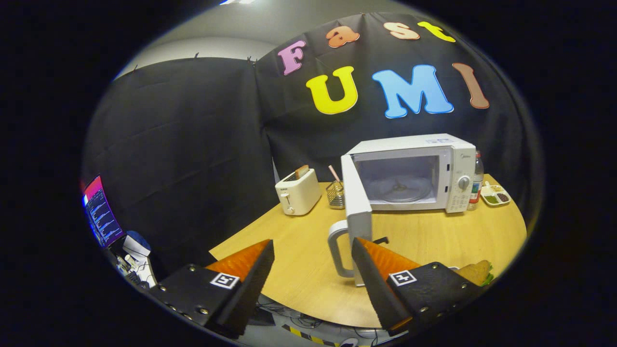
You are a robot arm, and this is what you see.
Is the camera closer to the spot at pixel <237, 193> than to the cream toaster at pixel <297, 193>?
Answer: No
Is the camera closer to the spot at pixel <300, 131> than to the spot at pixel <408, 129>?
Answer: No
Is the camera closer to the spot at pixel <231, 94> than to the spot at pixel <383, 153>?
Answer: No
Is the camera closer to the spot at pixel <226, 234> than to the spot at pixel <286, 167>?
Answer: Yes
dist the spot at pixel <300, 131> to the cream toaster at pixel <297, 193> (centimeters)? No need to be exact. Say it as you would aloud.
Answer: Fifty-four centimetres
